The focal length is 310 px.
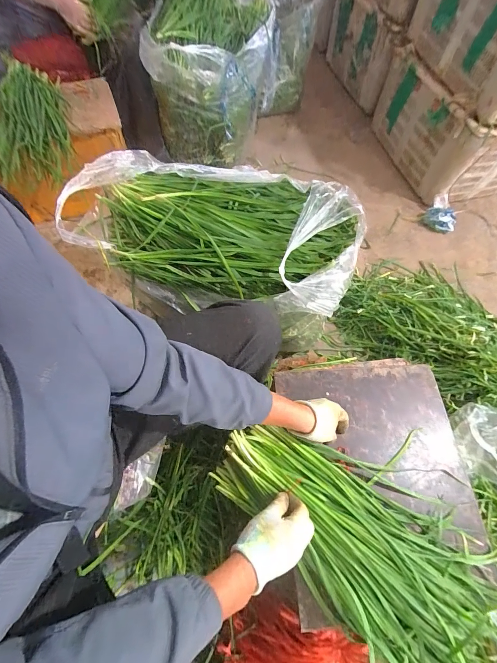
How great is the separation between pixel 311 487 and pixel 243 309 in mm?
330

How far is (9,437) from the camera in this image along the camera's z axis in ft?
0.580

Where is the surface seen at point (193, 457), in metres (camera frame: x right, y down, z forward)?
(-0.142, 0.326, 0.795)

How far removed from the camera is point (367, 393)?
68.6 centimetres

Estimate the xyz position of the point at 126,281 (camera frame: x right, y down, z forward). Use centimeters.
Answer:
(-27.5, -11.2, 68.9)

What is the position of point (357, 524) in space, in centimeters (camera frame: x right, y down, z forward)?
(18.2, 32.1, 51.1)

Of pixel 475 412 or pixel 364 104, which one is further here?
pixel 364 104

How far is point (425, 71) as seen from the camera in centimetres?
120.1

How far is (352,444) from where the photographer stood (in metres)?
0.639

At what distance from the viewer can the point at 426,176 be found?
4.490 feet

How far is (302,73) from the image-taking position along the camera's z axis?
67.19 inches

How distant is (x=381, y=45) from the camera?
152.8 cm

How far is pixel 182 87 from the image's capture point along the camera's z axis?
96.6 cm

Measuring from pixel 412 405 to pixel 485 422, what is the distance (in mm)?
219

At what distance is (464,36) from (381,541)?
1.656 metres

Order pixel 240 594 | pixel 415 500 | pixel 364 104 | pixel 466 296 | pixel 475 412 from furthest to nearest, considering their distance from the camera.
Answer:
pixel 364 104 > pixel 466 296 > pixel 475 412 > pixel 415 500 > pixel 240 594

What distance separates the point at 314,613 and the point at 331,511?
17.6cm

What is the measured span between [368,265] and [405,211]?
0.372m

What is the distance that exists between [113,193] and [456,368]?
1.004 metres

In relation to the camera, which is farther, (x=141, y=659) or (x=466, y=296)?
(x=466, y=296)

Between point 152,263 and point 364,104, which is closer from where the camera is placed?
point 152,263

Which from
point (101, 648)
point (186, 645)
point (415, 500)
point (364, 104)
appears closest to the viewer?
point (101, 648)

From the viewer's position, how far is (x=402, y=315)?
984 millimetres
